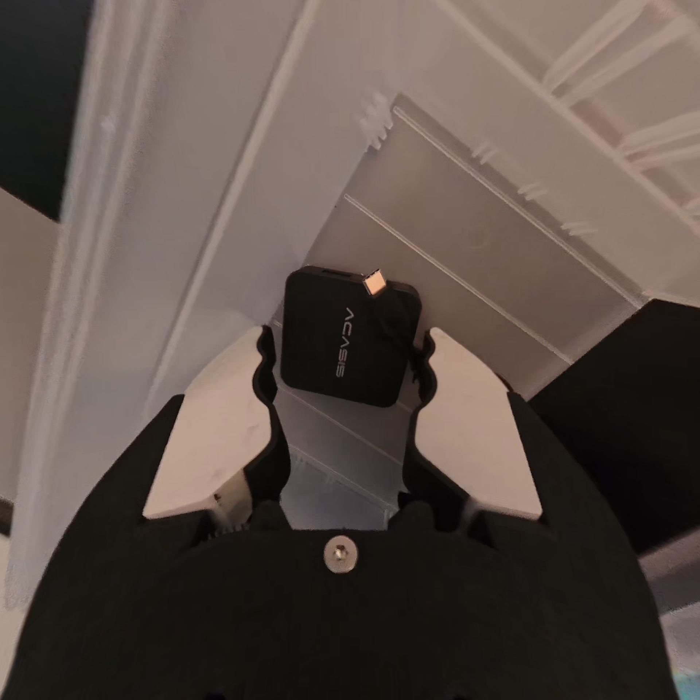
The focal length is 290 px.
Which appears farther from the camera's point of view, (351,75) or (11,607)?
(11,607)

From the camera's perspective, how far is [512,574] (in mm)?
48

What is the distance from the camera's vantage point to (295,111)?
0.204 ft

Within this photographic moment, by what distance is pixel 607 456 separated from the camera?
102mm

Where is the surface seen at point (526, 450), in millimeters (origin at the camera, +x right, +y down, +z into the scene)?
(43, 25, 72)

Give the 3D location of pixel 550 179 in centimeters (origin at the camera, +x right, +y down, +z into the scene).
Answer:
(7.8, -6.6, 11.4)

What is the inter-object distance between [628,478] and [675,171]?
0.09 meters

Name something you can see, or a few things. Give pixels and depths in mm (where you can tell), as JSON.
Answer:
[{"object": "black mat", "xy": [625, 416], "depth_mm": 104}, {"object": "clear plastic bin", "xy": [473, 227]}, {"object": "metal plug", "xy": [375, 284], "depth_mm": 118}, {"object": "switch", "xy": [341, 341], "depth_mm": 133}]

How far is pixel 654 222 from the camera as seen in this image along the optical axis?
83 mm

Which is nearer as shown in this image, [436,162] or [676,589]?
[436,162]

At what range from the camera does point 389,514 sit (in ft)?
0.65

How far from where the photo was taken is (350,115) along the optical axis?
87mm

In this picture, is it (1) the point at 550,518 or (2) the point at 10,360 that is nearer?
(1) the point at 550,518

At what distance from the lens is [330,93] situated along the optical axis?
0.229 feet

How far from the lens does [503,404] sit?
0.09 metres

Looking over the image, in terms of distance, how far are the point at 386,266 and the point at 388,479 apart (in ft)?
0.43

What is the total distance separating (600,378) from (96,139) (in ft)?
0.53

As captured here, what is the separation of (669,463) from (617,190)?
0.08 metres
